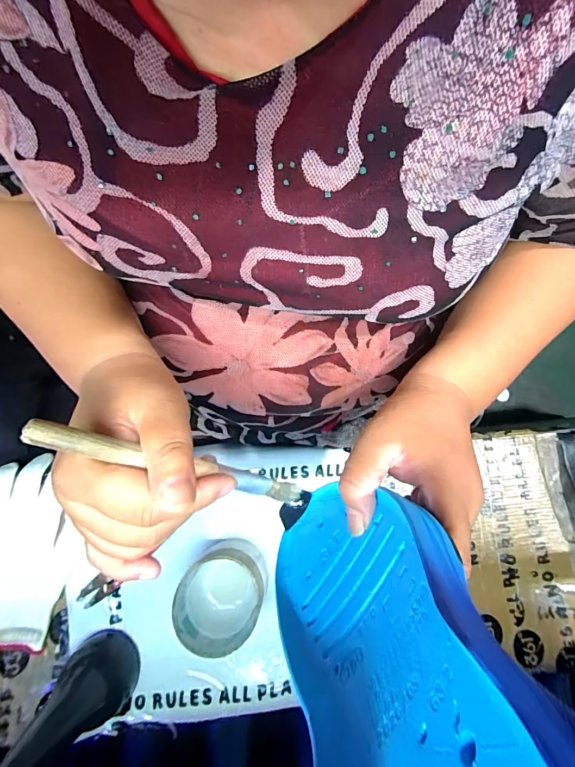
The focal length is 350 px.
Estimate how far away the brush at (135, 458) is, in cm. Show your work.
Opposite edges: (21, 429), (304, 493)
Real size parallel to the image plane ≈ 15.9 cm
Size in pixels = √((304 − 21)² + (493 − 429)²) = 290 px
Depth = focal length × real size / size in pixels = 350 × 15.9 / 290 = 19.2 cm
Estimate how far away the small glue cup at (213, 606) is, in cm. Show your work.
Opposite edges: (219, 541), (219, 658)
Real size parallel to the image plane ≈ 11.7 cm
Size in pixels = 658 − 541 = 117 px
Depth = focal length × real size / size in pixels = 350 × 11.7 / 117 = 35.0 cm
